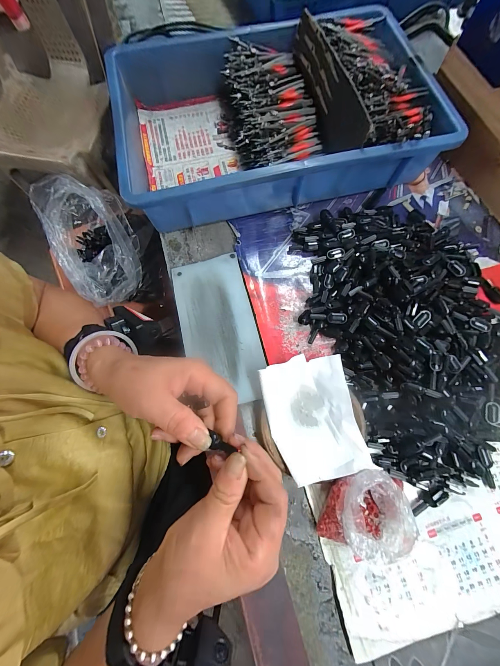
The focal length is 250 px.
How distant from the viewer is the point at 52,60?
874 millimetres

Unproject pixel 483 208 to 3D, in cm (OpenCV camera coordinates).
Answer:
(34.7, -18.6, 37.5)

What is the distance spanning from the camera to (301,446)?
0.911 ft

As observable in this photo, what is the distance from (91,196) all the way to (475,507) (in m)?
0.688

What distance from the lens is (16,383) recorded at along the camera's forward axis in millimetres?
216

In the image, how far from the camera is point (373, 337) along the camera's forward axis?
0.289 meters

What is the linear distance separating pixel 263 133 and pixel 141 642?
0.526 metres

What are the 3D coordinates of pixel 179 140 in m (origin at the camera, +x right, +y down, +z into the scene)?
(-0.119, -0.326, 0.425)

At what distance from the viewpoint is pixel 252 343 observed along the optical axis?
1.037 feet

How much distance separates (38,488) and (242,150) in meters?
0.476

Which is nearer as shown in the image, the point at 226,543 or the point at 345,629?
the point at 226,543

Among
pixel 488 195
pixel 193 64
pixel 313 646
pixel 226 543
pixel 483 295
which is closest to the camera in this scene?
pixel 226 543

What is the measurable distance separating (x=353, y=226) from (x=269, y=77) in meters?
0.252

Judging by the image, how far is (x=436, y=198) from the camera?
14.98 inches

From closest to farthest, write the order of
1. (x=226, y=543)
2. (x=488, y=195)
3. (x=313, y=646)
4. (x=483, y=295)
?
(x=226, y=543) → (x=313, y=646) → (x=483, y=295) → (x=488, y=195)

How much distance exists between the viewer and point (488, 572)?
0.254 metres

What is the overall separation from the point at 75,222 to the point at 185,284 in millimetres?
363

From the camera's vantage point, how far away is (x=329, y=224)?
35.2cm

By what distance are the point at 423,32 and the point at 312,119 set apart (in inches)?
13.63

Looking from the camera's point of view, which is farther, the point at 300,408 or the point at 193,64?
the point at 193,64

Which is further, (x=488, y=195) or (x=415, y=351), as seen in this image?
(x=488, y=195)

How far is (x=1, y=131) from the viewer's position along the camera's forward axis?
807 mm

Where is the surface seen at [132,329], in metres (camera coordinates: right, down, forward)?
(-0.136, -0.004, 0.291)
